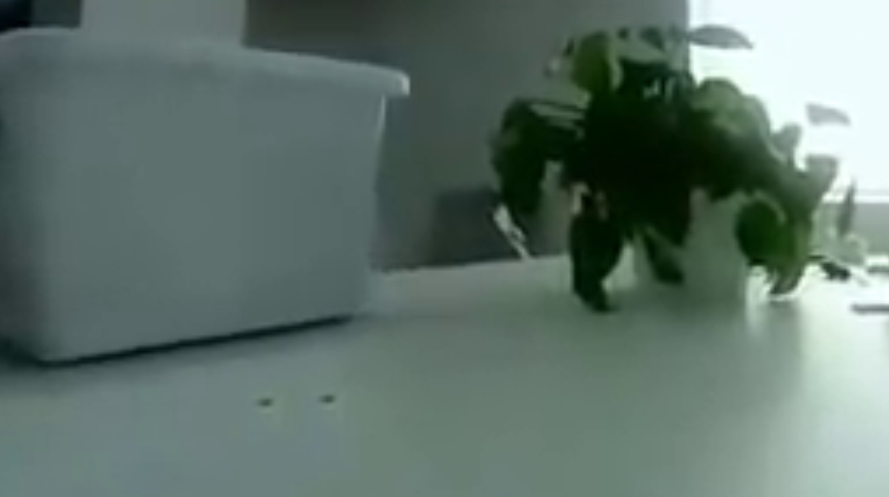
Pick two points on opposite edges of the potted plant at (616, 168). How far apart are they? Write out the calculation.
Real size ~ 32.9 cm
Edge pixels: (496, 180), (792, 151)
Size in pixels = sqrt((792 - 496)**2 + (180 - 151)**2) = 297 px
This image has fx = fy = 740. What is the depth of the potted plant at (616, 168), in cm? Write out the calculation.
Depth = focal length * real size / size in pixels = 740 * 32.9 / 297 = 82.0 cm
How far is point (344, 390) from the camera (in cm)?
44.3
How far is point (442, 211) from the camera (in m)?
3.140
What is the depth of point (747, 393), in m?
0.417
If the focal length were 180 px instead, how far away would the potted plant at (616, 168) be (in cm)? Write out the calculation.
Depth = focal length * real size / size in pixels = 180 * 32.9 / 297 = 19.9 cm
